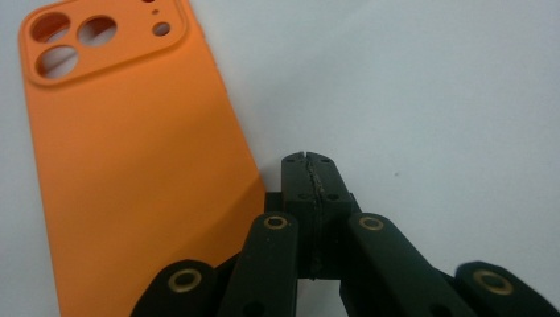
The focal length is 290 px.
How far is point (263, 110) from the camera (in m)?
0.127
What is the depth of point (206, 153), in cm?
10.7
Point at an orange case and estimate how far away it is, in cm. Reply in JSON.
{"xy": [152, 189], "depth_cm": 10.4}
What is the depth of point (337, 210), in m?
0.075
